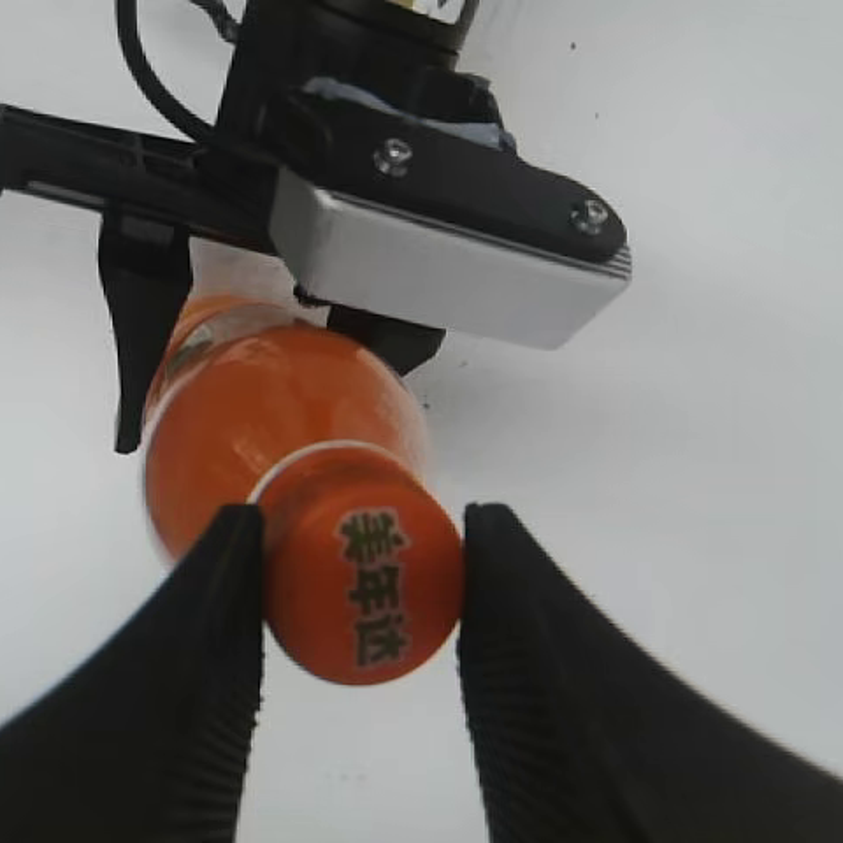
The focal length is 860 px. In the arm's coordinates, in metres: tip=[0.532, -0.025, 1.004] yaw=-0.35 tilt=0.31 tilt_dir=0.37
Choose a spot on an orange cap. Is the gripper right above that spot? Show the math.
Orange cap: pixel (364, 557)
Going straight down, the gripper lands at: (366, 570)
Offset right in the picture ≈ 0.000 m
Offset up in the picture ≈ 0.003 m
Picture right, in the arm's axes = (cos(yaw), sin(yaw)) = (cos(-0.35), sin(-0.35)) = (0.939, -0.343)
Picture up, in the arm's axes = (-sin(yaw), cos(yaw)) = (0.343, 0.939)
Move = offset right * picture right + offset up * picture up = 0.000 * (0.939, -0.343) + 0.003 * (0.343, 0.939) = (0.001, 0.003) m
Goal = tip + move = (0.532, -0.025) + (0.001, 0.003) = (0.533, -0.022) m
Length of the move = sqrt(0.001^2 + 0.003^2) = 0.003 m
Lined up (within 0.02 m)? 0.003 < 0.02, so yes
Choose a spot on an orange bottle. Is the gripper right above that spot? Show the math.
Orange bottle: pixel (274, 413)
Going straight down, the gripper lands at: (366, 570)
Offset right in the picture ≈ -0.002 m
Offset up in the picture ≈ 0.007 m
Picture right, in the arm's axes = (cos(yaw), sin(yaw)) = (cos(-0.35), sin(-0.35)) = (0.939, -0.343)
Picture up, in the arm's axes = (-sin(yaw), cos(yaw)) = (0.343, 0.939)
Move = offset right * picture right + offset up * picture up = -0.002 * (0.939, -0.343) + 0.007 * (0.343, 0.939) = (0.001, 0.007) m
Goal = tip + move = (0.532, -0.025) + (0.001, 0.007) = (0.533, -0.018) m
Length of the move = sqrt(0.001^2 + 0.007^2) = 0.007 m
Lined up (within 0.02 m)? 0.007 < 0.02, so yes
